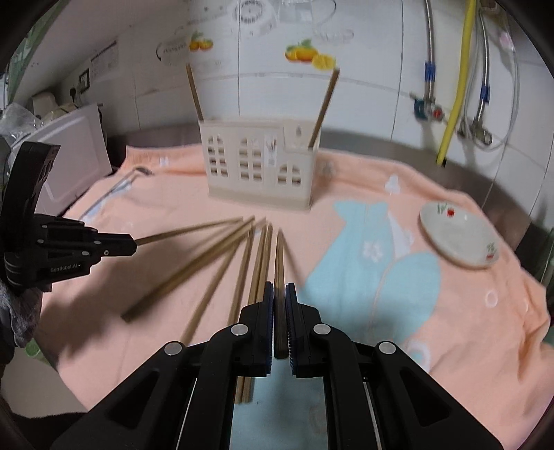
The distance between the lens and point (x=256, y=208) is 356 mm.
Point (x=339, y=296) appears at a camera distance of 225 mm.
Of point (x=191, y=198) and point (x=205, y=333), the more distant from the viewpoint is point (x=191, y=198).
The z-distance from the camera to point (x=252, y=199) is 360 mm.
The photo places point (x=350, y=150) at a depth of 385 mm.
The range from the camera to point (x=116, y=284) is 220 mm.
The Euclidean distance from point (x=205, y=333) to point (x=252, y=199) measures 236 mm.
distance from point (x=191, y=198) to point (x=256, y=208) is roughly 129 mm
